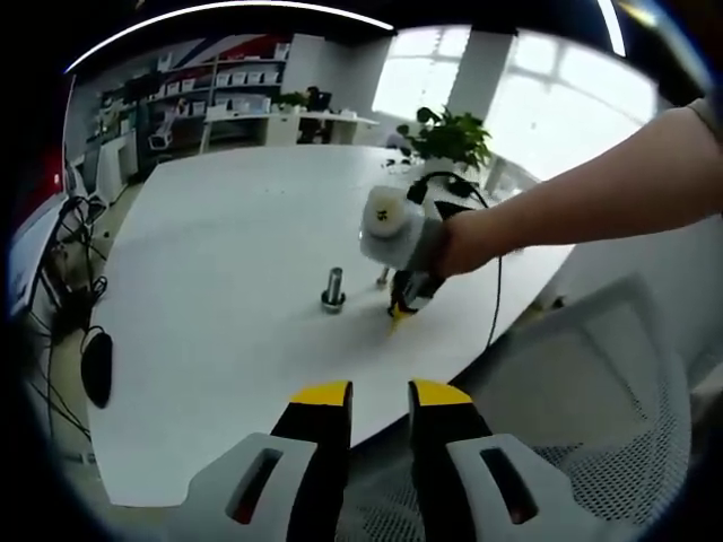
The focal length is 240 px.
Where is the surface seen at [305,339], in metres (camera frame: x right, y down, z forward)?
(-0.092, 0.083, 0.296)

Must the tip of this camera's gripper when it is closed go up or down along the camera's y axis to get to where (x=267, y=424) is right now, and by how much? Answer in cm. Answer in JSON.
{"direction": "down", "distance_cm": 10.9}

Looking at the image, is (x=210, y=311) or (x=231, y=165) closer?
(x=210, y=311)

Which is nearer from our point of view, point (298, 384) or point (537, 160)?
point (298, 384)

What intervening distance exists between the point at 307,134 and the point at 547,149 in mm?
3445

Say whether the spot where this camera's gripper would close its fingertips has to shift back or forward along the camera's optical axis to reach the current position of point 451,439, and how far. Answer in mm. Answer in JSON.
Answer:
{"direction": "back", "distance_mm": 62}

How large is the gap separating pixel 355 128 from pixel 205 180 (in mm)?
2843

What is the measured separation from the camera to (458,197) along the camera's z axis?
0.921m

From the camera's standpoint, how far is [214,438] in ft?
0.545

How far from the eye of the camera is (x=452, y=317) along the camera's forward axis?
0.387 metres

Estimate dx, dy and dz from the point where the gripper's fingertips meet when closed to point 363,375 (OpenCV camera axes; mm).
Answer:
(-13, 73, 153)

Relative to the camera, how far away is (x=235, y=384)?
8.79 inches

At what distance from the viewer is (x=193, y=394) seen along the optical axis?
0.633ft

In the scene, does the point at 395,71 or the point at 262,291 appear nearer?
the point at 262,291

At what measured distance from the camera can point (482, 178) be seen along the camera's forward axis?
3.880 ft

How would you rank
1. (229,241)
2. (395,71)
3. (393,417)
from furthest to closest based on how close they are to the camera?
(395,71) > (229,241) > (393,417)

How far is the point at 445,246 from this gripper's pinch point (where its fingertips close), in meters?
0.160

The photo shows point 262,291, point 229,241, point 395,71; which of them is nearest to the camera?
point 262,291

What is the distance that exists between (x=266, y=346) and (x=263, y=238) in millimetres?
241

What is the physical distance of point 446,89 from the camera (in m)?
2.713

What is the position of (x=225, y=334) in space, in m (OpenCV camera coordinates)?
(-0.199, 0.079, 0.266)

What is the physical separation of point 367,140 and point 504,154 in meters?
1.907

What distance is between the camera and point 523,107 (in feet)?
6.403

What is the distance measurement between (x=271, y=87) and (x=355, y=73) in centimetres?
183.5

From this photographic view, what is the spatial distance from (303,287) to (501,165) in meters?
1.200

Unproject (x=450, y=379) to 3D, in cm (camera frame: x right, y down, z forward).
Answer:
(10.2, 14.3, 29.6)

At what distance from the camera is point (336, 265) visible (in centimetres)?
41.9
